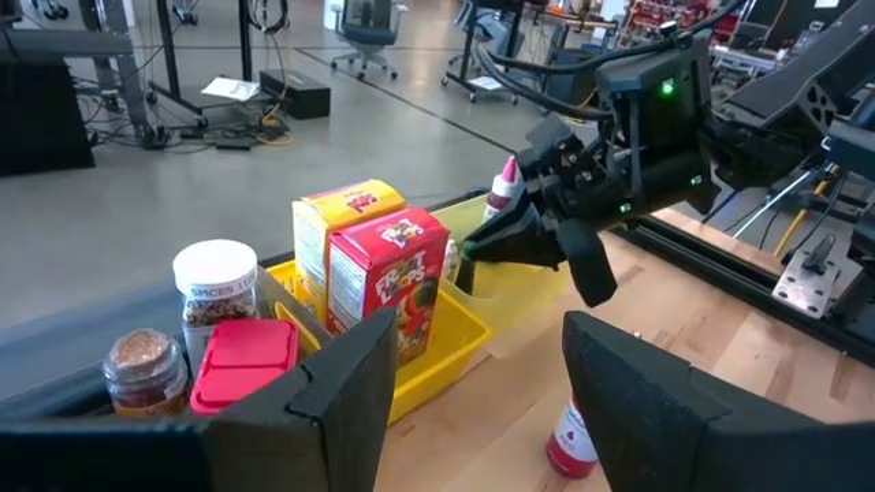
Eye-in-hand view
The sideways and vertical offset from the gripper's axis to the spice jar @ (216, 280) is 0.13 metres left and 0.04 metres down.
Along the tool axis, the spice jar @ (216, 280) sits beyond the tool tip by 0.12 metres.
